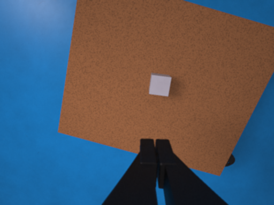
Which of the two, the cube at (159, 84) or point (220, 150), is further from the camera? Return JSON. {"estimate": "point (220, 150)"}
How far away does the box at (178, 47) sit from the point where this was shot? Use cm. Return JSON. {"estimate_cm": 19.2}
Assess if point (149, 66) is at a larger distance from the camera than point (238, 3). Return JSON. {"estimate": false}
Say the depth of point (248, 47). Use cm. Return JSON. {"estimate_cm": 18.8}
